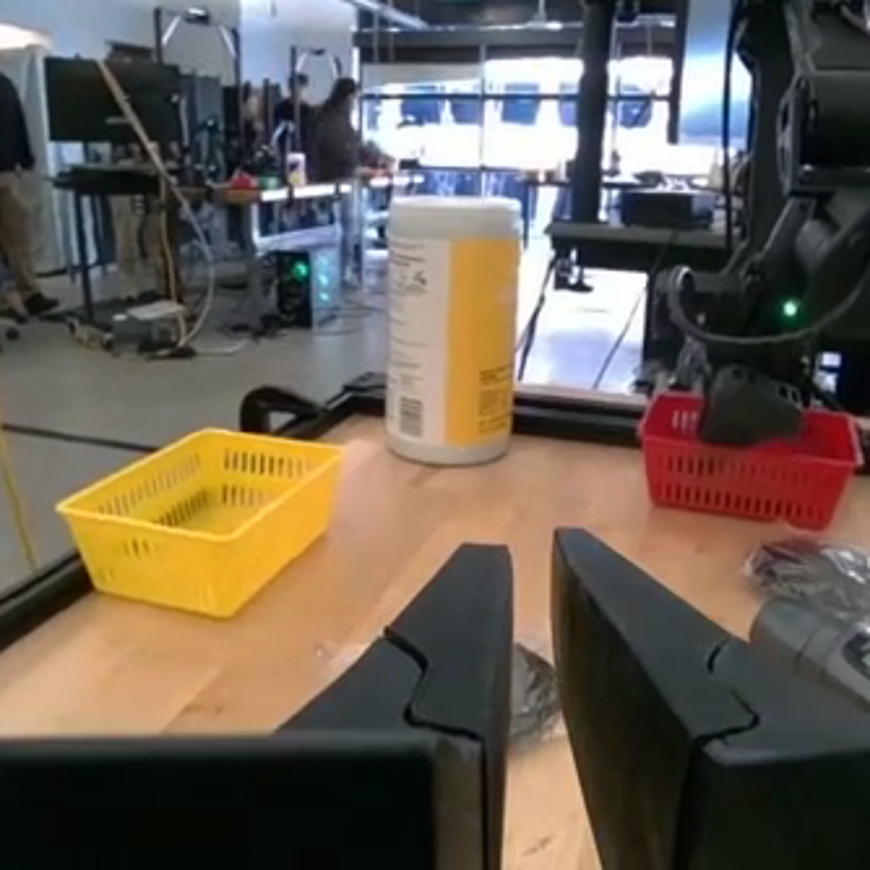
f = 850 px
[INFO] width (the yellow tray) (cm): 16
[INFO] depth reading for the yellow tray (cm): 45
